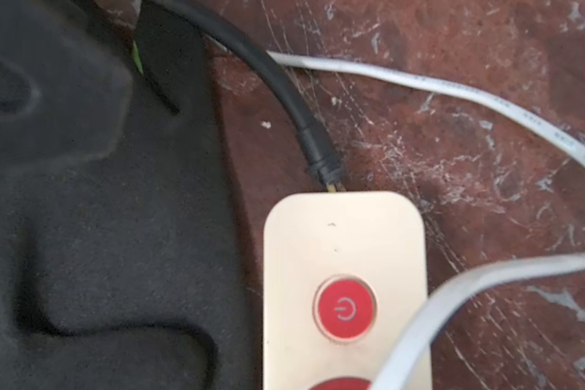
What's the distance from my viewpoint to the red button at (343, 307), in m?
0.127 metres

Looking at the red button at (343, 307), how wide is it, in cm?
1.6 centimetres

